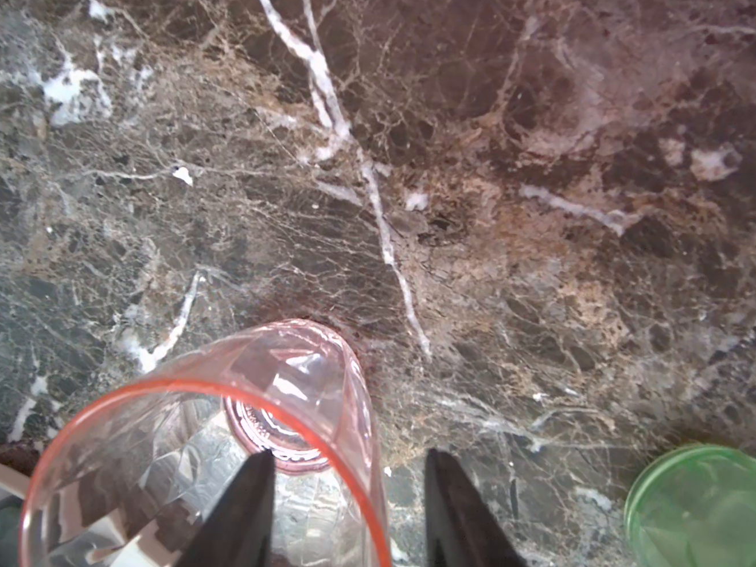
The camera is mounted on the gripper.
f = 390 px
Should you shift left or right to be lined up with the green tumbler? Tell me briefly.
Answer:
Measured against the claw, the green tumbler lies right.
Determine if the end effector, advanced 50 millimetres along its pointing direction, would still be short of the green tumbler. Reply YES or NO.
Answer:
NO
